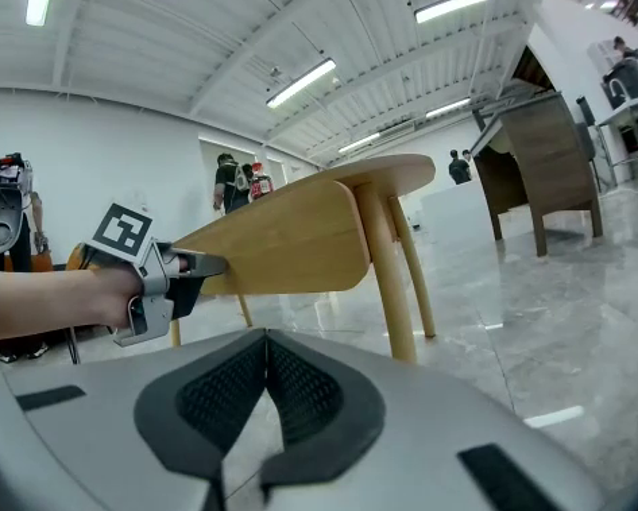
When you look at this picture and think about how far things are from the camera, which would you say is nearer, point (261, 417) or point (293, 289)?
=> point (293, 289)
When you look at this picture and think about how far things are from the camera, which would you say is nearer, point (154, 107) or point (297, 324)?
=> point (297, 324)
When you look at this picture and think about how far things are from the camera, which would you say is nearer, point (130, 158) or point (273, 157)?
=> point (130, 158)
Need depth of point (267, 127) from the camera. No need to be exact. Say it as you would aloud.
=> twelve feet
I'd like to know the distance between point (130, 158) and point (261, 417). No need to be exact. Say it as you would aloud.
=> ten feet
